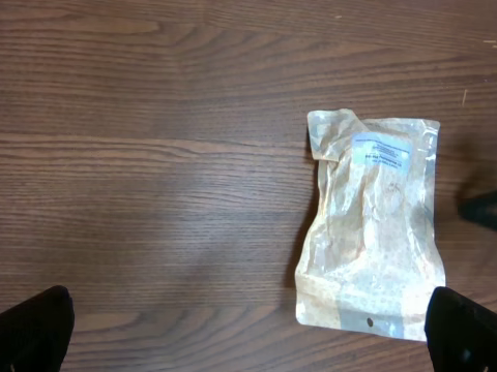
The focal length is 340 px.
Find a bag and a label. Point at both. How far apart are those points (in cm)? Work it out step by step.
Bag: pixel (370, 272), depth ≈ 30.9 cm
Label: pixel (379, 149), depth ≈ 33.2 cm
Gap across the image ≈ 11.7 cm
Depth gap = 33.2 - 30.9 = 2.3 cm
Total distance = √(gap across the image² + depth gap²) = √(11.7² + 2.3²) = 11.9 cm
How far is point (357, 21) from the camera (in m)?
0.387
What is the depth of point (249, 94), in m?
0.351
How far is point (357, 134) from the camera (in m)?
0.340
